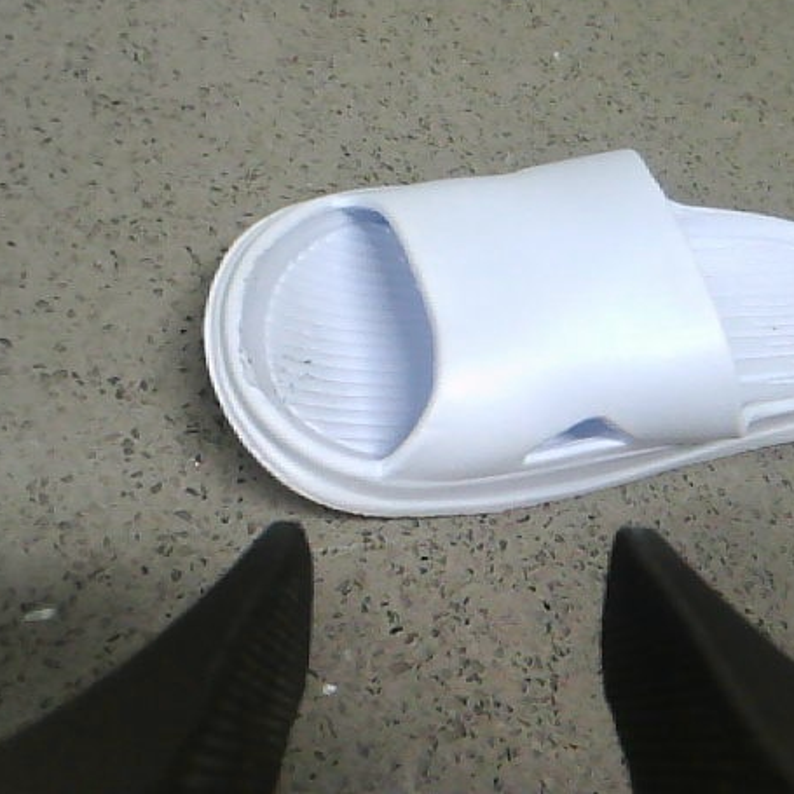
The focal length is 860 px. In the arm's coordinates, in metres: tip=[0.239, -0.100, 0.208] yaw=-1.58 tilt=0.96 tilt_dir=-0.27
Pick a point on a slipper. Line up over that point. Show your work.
Slipper: at (545, 332)
Spot straight below the gripper: (295, 698)
Error right in the picture ≈ 0.039 m
Error up in the picture ≈ 0.078 m
Picture right, in the arm's axes = (cos(yaw), sin(yaw)) = (cos(-1.58), sin(-1.58)) = (-0.009, -1.000)
Picture up, in the arm's axes = (-sin(yaw), cos(yaw)) = (1.000, -0.009)
Move = error right · picture right + error up · picture up = 0.039 · (-0.009, -1.000) + 0.078 · (1.000, -0.009) = (0.078, -0.040) m
New position = tip + move = (0.239, -0.100) + (0.078, -0.040) = (0.317, -0.140) m
Length of the move = √(0.078² + (-0.040)²) = 0.088 m
Lined up already (within 0.02 m)? 0.088 ≥ 0.02, so no
